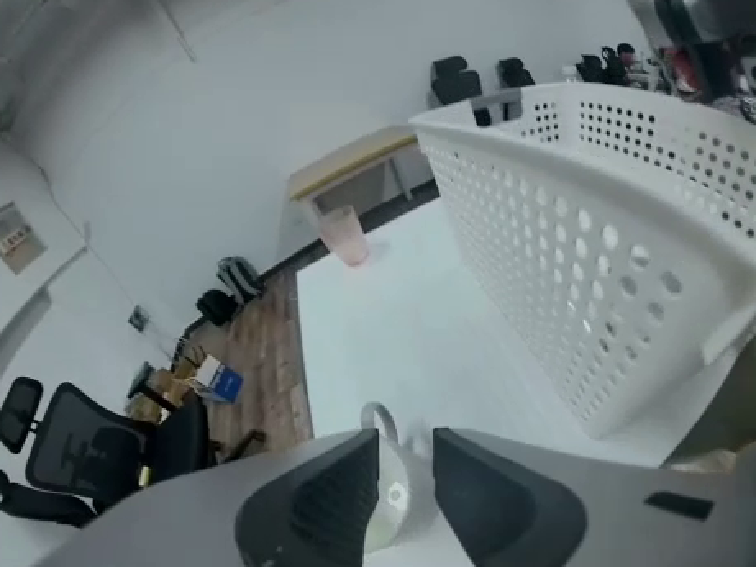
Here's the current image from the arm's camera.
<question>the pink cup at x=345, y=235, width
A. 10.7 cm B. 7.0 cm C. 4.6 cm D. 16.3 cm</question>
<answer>B. 7.0 cm</answer>
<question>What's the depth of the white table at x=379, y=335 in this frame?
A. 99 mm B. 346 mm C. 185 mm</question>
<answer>B. 346 mm</answer>
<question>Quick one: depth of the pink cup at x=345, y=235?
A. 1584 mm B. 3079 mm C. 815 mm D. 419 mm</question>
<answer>D. 419 mm</answer>
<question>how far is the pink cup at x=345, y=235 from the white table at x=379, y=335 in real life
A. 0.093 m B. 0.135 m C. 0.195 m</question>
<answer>C. 0.195 m</answer>
